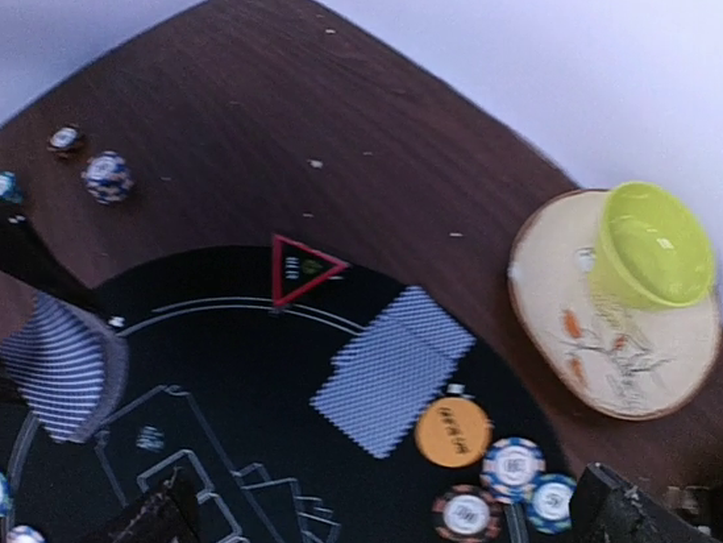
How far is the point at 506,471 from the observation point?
0.888 feet

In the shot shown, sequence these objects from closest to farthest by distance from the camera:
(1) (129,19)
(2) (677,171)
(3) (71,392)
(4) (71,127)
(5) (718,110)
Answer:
(3) (71,392), (5) (718,110), (2) (677,171), (4) (71,127), (1) (129,19)

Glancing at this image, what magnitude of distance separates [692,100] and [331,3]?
17.58 inches

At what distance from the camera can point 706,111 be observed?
9.73 inches

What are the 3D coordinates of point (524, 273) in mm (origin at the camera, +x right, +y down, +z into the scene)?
(123, 2, 322)

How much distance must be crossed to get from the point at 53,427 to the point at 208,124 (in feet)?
1.10

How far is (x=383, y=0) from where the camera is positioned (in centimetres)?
44.3

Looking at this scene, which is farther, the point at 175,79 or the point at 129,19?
the point at 129,19

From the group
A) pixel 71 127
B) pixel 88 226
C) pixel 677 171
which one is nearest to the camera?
pixel 677 171

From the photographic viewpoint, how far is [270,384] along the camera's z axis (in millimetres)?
304

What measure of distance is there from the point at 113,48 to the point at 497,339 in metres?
0.58

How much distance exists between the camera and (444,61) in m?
0.44

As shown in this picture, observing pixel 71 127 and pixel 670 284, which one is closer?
pixel 670 284

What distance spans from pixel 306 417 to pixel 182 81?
38.5cm

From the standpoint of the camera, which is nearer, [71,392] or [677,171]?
[71,392]

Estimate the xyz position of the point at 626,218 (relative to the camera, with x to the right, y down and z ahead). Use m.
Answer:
(0.222, -0.044, 0.329)

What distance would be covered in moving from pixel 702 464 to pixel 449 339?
248 mm

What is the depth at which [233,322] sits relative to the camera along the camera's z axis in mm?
323

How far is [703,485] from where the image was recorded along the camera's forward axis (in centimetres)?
26.3

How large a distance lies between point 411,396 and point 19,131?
0.54 metres

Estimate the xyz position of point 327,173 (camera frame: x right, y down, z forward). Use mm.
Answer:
(-30, -86, 388)

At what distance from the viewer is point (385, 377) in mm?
306

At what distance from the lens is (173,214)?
368 millimetres
